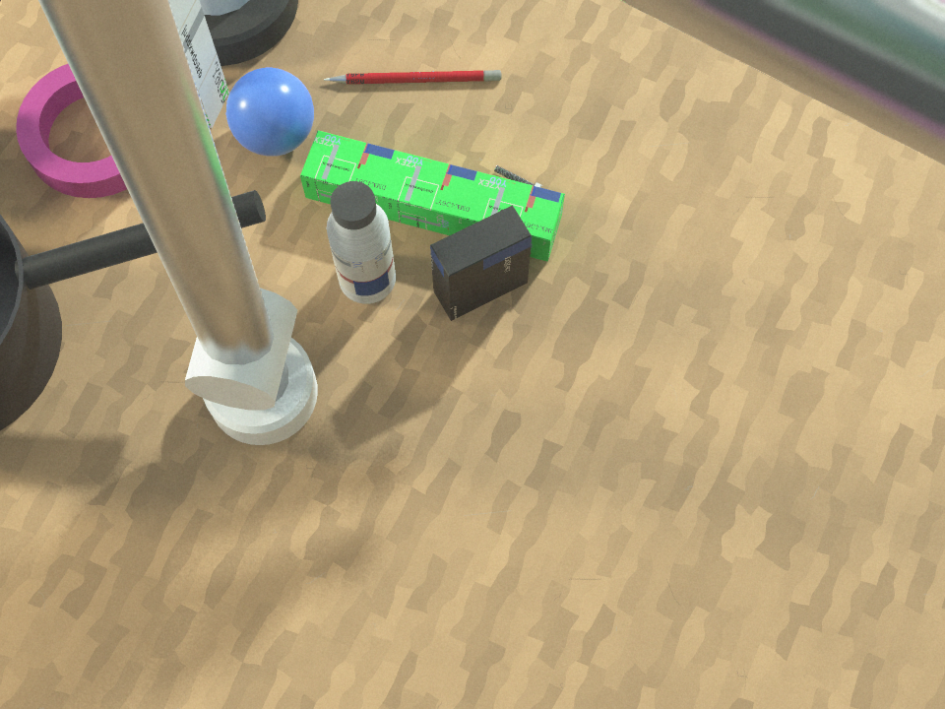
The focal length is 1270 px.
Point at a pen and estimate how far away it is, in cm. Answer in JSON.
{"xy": [417, 77], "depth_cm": 101.6}
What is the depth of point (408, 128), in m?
1.008
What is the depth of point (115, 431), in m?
0.918
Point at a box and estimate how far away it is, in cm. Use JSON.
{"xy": [429, 189], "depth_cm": 94.8}
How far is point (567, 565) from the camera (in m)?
0.882
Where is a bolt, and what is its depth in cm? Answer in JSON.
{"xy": [514, 176], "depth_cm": 98.5}
